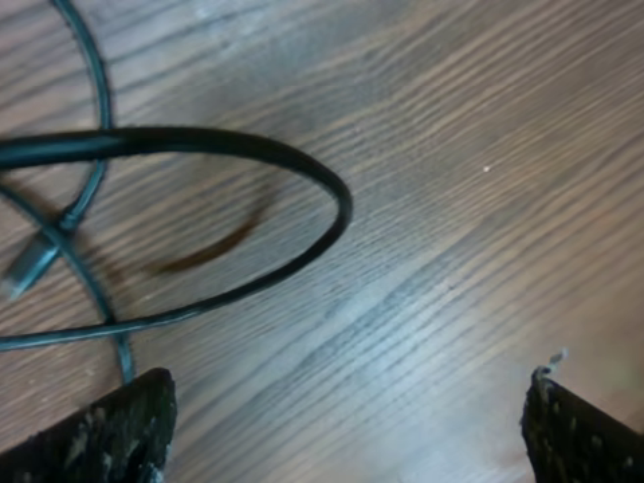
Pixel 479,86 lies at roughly 7.1 inches from the camera.
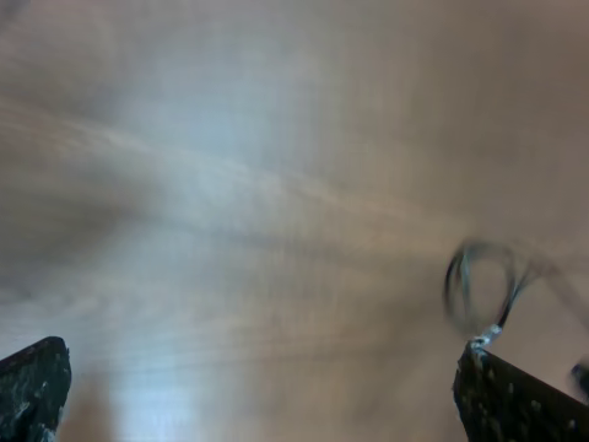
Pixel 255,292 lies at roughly 17.4 inches from the camera.
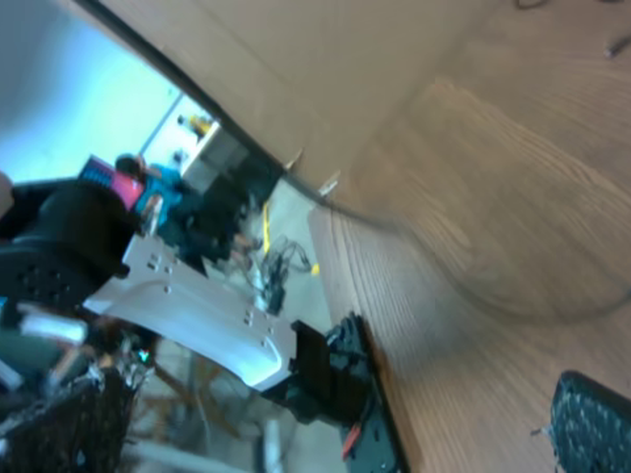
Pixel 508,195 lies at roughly 21.5 inches from the camera.
